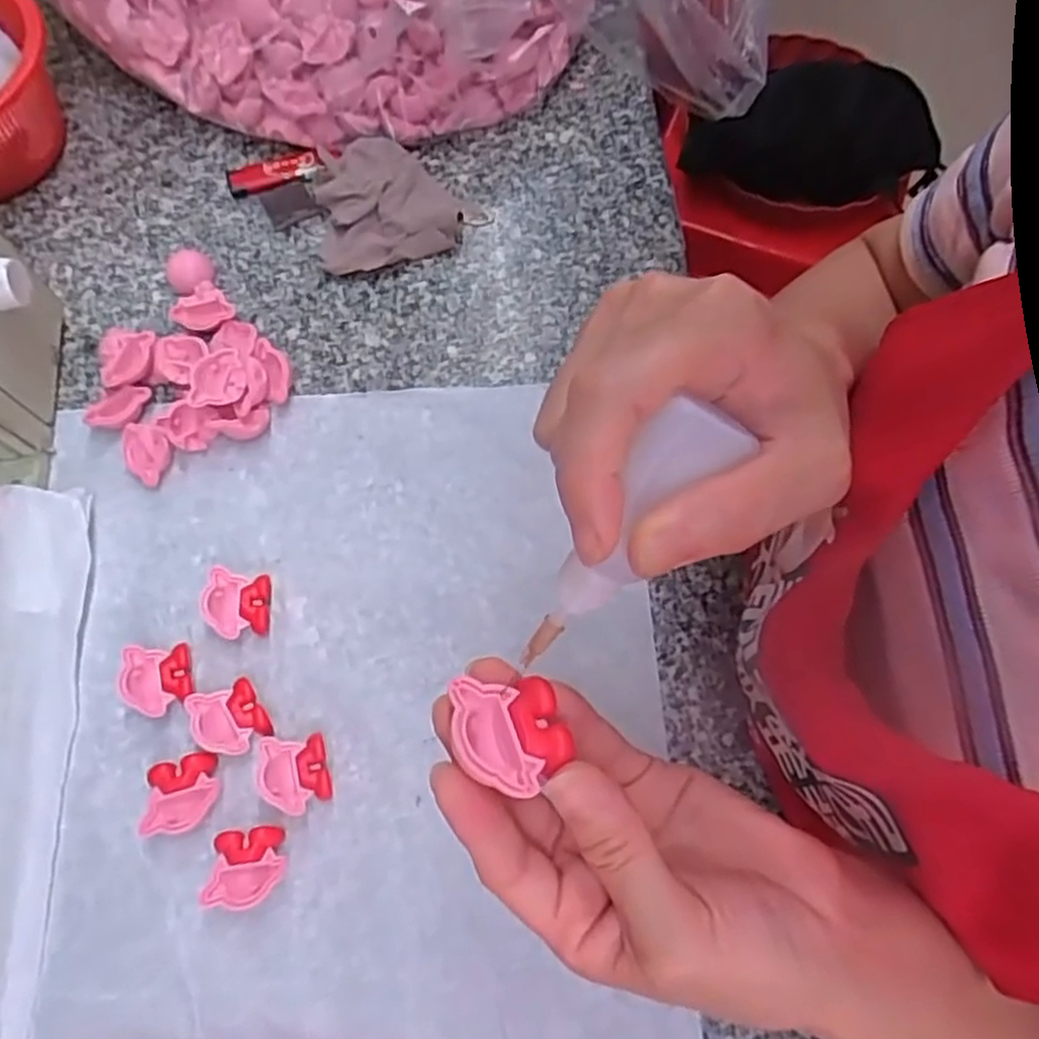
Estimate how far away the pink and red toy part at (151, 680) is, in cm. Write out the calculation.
Edge pixels: (118, 680), (194, 680)
Actual span: about 3.8 cm
Apparent span = 194 - 118 = 76 px
Focal length: about 740 px
Depth = focal length * actual span / apparent span = 740 * 3.8 / 76 = 37.0 cm
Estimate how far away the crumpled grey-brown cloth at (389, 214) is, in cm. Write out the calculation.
Edge pixels: (322, 205), (477, 205)
Actual span: about 10.0 cm
Apparent span = 477 - 322 = 155 px
Depth = focal length * actual span / apparent span = 740 * 10.0 / 155 = 47.7 cm
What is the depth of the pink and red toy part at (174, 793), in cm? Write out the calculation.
Edge pixels: (183, 756), (183, 832)
Actual span: about 3.7 cm
Apparent span = 832 - 756 = 76 px
Depth = focal length * actual span / apparent span = 740 * 3.7 / 76 = 36.0 cm
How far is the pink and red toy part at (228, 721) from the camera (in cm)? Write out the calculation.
Edge pixels: (191, 734), (265, 708)
Actual span: about 3.9 cm
Apparent span = sqrt((265 - 191)^2 + (734 - 708)^2) = 78 px
Depth = focal length * actual span / apparent span = 740 * 3.9 / 78 = 37.0 cm
